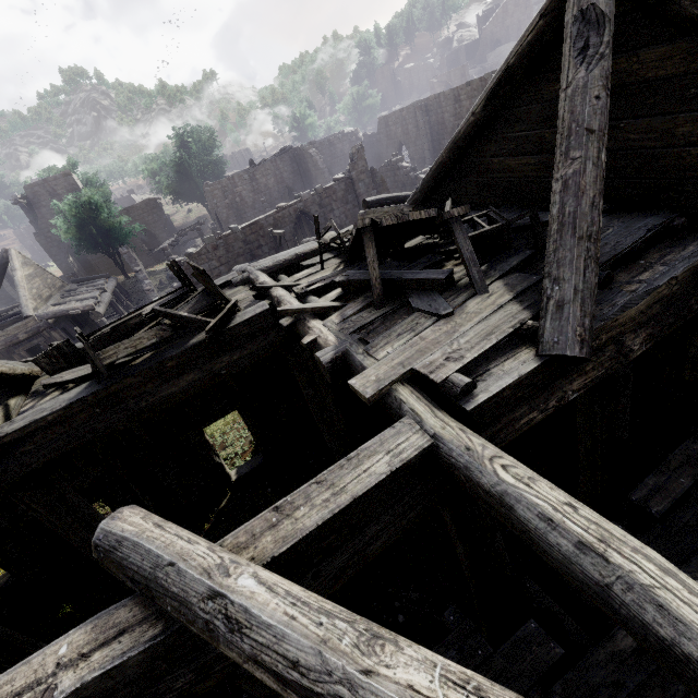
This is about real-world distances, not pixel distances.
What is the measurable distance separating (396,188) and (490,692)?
29.3 meters

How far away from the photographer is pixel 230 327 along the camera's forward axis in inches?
228

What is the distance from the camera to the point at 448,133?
105 ft

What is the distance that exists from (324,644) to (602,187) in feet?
13.8

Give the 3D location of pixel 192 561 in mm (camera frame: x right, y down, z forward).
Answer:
(-988, 1339, 2203)

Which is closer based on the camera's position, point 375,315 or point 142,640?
point 142,640

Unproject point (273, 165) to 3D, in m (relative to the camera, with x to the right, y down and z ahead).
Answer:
(-8.02, -19.43, 36.91)

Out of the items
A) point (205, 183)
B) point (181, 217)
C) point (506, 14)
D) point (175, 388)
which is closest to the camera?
point (175, 388)

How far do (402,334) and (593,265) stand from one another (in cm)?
191

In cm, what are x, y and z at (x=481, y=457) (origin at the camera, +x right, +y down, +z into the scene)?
(97, 79, 256)

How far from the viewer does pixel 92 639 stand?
2334mm

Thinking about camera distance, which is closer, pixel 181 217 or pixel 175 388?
pixel 175 388

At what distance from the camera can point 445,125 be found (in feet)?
105

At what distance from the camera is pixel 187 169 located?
150ft

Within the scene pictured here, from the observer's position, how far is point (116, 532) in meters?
2.60

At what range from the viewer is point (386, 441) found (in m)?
3.03

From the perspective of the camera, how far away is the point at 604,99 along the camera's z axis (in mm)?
3377

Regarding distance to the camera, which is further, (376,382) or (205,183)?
(205,183)

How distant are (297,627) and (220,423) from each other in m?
12.4

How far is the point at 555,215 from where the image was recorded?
338 centimetres

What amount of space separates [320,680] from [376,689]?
0.28m

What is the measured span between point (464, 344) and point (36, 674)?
160 inches

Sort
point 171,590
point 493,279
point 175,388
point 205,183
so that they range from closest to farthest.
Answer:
point 171,590 < point 493,279 < point 175,388 < point 205,183
